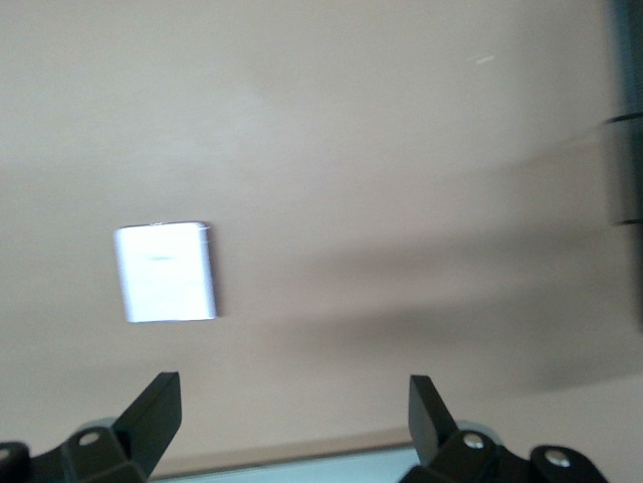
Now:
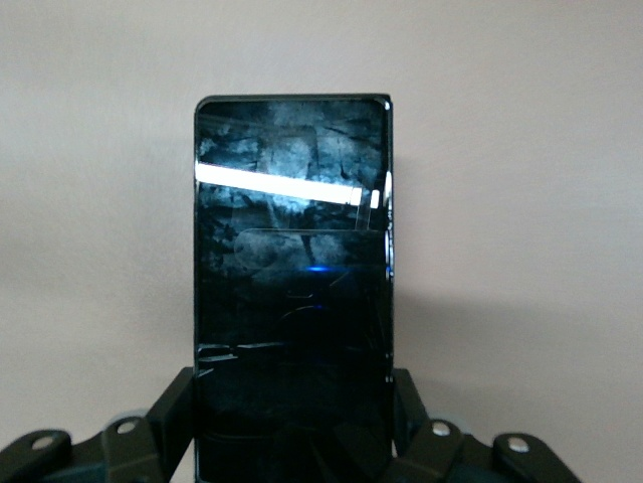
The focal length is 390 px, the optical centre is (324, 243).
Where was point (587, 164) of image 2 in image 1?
[322, 165]
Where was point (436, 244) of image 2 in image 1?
[249, 238]
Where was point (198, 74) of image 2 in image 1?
[84, 184]
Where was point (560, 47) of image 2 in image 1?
[283, 101]
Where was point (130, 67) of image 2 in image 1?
[46, 192]
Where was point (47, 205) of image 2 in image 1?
[30, 282]
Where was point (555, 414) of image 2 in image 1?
[350, 314]
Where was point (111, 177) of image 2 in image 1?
[58, 256]
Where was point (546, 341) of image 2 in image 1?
[331, 275]
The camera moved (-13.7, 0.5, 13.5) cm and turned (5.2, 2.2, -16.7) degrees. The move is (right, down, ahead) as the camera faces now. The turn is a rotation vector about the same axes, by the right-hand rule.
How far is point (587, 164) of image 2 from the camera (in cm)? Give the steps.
Match in image 1: (322, 165)
Lens distortion: small
Without the rotation = (322, 165) rotated by (-5.2, -2.2, 16.7) degrees = (324, 201)
Disparity in x = 324 - 587 = -263 px
Pixels from centre = 324 - 324 = 0 px
Depth = (focal length × move right - pixels from centre × move ahead) / disparity = (390 × (-13.7) - 0 × 13.5) / (-263) = (-5343 - 0) / (-263) = -5343 / (-263) = 20.3 cm
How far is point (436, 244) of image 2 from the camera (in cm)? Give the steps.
Match in image 1: (249, 238)
Lens distortion: small
Without the rotation = (249, 238) rotated by (-5.2, -2.2, 16.7) degrees = (233, 249)
Disparity in x = 233 - 436 = -203 px
Pixels from centre = 233 - 324 = -91 px
Depth = (focal length × move right - pixels from centre × move ahead) / disparity = (390 × (-13.7) - (-91) × 13.5) / (-203) = (-5343 - (-1228.5)) / (-203) = -4114.5 / (-203) = 20.3 cm
